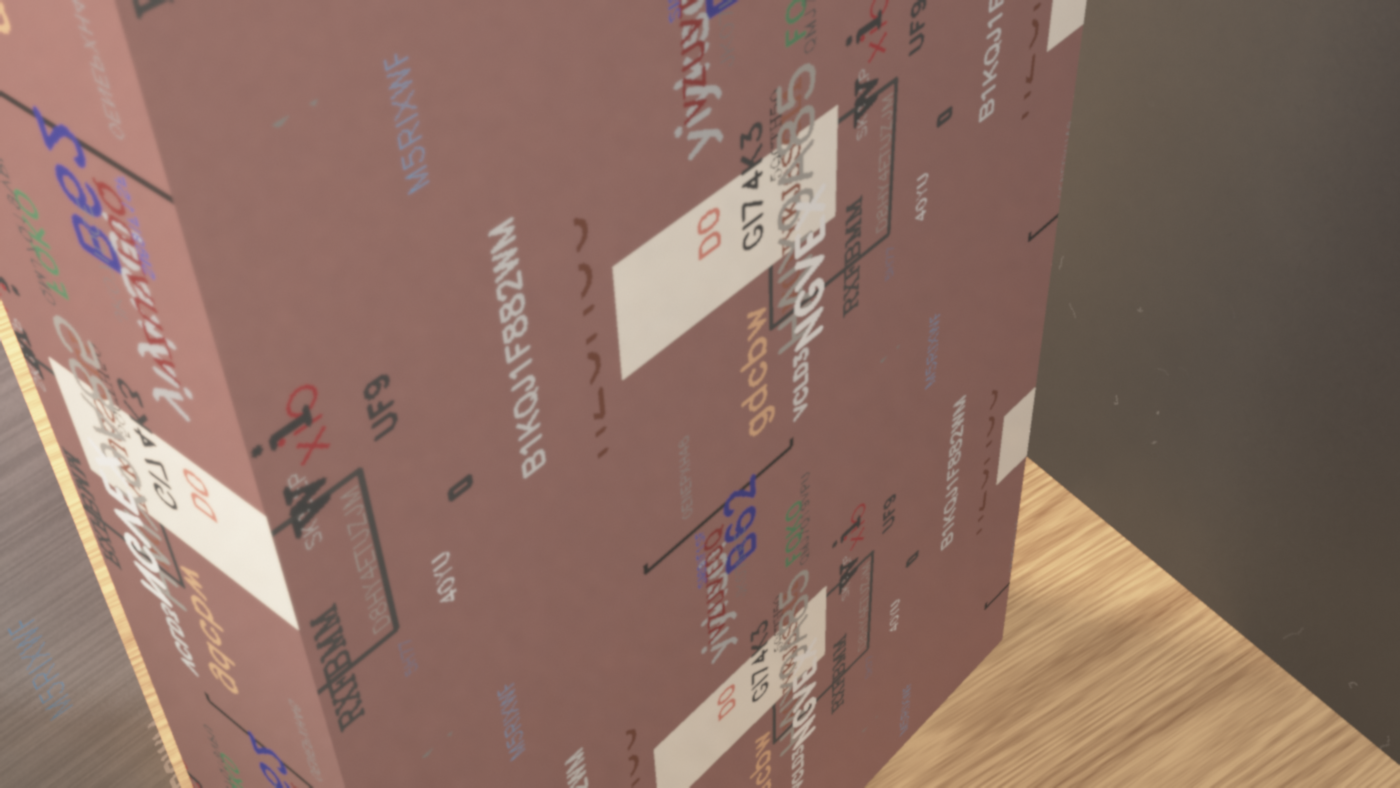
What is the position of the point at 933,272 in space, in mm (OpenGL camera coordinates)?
(43, 23, -330)

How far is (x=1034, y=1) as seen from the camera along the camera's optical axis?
0.314 metres

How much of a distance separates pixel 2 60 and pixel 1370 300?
0.919 ft

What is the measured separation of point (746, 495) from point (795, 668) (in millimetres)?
64

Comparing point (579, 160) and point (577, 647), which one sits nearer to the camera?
point (579, 160)

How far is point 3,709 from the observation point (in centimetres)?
37.3

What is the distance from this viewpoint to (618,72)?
232 millimetres

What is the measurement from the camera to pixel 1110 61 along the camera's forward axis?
16.03 inches

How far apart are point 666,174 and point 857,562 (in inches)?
5.33

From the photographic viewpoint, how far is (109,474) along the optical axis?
250 mm

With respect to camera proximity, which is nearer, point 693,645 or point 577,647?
point 577,647

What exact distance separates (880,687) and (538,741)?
0.130 m

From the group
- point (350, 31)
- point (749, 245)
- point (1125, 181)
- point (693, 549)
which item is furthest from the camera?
point (1125, 181)

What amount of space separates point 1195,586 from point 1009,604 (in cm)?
4.9

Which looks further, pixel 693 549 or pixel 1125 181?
pixel 1125 181

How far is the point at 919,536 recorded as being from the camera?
1.255 feet

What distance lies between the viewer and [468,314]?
0.230m

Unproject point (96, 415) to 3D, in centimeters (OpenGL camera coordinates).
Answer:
(-8.2, -0.3, -24.0)

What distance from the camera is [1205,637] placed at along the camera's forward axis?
0.456m

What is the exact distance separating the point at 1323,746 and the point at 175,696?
0.910 ft

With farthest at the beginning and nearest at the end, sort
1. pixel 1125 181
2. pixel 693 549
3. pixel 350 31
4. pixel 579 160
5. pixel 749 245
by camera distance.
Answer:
pixel 1125 181
pixel 693 549
pixel 749 245
pixel 579 160
pixel 350 31

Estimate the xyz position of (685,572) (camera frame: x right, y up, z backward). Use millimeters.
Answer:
(-3, -31, -307)

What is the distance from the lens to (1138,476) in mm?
465
